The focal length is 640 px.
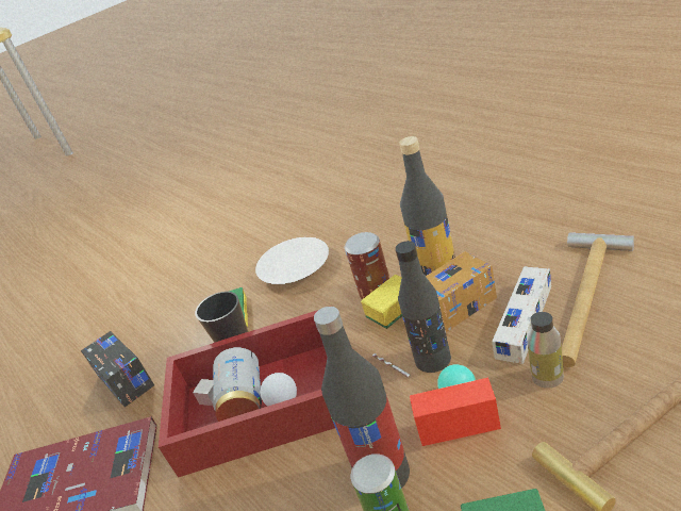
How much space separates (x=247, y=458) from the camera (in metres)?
0.98

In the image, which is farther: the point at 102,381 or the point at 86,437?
the point at 102,381

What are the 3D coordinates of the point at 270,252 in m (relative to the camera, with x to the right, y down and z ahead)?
(-0.154, -0.006, 1.403)

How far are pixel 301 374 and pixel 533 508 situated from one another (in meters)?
0.46

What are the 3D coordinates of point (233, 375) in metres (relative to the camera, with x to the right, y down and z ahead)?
(-0.172, 0.192, 1.022)

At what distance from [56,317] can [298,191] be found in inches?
25.60

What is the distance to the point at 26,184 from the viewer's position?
220.6 centimetres

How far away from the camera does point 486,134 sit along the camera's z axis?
1.63 meters

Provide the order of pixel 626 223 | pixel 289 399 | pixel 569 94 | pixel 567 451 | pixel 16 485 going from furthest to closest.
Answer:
1. pixel 569 94
2. pixel 626 223
3. pixel 16 485
4. pixel 289 399
5. pixel 567 451

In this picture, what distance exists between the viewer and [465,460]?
879 millimetres

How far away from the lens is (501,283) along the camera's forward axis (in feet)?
3.79

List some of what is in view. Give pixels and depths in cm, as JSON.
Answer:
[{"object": "sponge", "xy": [384, 303], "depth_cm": 112.9}, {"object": "block", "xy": [455, 412], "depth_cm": 87.9}, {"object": "box", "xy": [118, 368], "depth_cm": 112.1}, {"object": "bottle", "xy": [545, 351], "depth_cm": 89.8}]

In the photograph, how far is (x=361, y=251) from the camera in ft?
3.73

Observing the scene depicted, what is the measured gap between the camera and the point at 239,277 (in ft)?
4.57

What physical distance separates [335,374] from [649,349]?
505 mm

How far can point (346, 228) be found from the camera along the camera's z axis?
144.1cm

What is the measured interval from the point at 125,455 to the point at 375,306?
480mm

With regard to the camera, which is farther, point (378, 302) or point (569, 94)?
point (569, 94)
